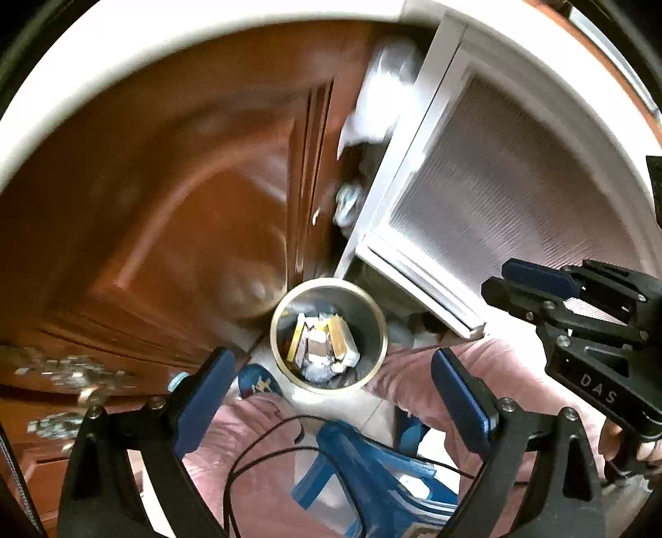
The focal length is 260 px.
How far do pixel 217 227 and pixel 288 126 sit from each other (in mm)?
95

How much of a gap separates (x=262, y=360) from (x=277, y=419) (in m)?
0.20

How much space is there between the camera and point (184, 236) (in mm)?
151

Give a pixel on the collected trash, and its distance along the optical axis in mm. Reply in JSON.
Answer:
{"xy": [322, 347], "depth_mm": 622}

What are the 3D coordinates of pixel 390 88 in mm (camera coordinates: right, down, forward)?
(52, -162, 165)

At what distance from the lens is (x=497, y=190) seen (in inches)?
8.03

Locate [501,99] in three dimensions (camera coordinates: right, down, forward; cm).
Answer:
(13.8, -14.6, 13.0)

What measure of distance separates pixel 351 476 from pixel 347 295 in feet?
1.30

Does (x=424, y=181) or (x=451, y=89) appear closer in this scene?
(x=451, y=89)

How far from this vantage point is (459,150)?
19.9 cm

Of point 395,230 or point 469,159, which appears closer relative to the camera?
point 469,159

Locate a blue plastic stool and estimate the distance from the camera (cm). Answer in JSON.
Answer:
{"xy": [360, 467], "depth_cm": 41.4}

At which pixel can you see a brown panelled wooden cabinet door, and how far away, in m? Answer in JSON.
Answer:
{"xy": [173, 215], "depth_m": 0.130}

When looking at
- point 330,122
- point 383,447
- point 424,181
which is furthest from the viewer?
point 383,447

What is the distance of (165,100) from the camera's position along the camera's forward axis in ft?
0.23

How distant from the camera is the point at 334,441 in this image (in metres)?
0.55

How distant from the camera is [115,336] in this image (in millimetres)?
132

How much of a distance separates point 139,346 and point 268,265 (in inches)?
7.84

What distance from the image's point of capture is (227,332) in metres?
0.36

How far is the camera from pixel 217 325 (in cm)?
30.7
